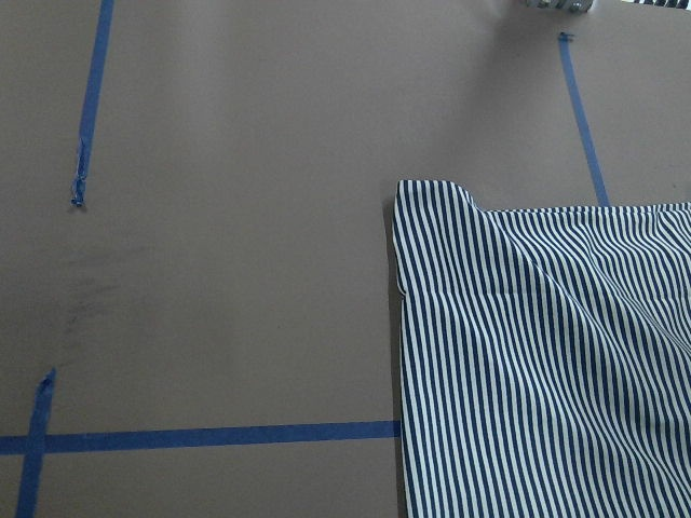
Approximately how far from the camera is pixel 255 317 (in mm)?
327

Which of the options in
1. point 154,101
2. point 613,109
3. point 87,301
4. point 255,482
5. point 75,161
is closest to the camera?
point 255,482

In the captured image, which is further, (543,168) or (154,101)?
(543,168)

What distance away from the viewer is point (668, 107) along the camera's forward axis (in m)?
0.458

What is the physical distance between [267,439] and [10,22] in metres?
0.366

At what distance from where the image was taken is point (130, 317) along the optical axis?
1.033 ft

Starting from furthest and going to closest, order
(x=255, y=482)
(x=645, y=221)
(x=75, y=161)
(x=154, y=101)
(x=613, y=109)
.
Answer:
(x=613, y=109)
(x=645, y=221)
(x=154, y=101)
(x=75, y=161)
(x=255, y=482)

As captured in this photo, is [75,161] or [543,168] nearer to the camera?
[75,161]

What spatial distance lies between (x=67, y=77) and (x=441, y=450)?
0.372 meters

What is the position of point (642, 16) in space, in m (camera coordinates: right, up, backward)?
(0.297, 0.245, -0.499)

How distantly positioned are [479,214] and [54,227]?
0.968 ft

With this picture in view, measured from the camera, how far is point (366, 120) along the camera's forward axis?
0.399 metres

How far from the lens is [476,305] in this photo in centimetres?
35.3

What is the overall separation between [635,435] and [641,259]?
0.135 m

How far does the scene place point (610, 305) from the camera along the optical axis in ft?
1.197

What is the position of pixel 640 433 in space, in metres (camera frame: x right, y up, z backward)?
(0.199, -0.116, -0.337)

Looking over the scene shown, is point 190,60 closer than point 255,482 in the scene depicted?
No

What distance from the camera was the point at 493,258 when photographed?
36.6 cm

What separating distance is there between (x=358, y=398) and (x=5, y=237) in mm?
248

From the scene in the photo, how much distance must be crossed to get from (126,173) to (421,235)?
21.3 centimetres

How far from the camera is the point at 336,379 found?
32.1 cm

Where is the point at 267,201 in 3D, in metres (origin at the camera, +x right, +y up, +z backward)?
(-0.056, 0.043, -0.360)

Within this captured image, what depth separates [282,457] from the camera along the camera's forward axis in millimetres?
299
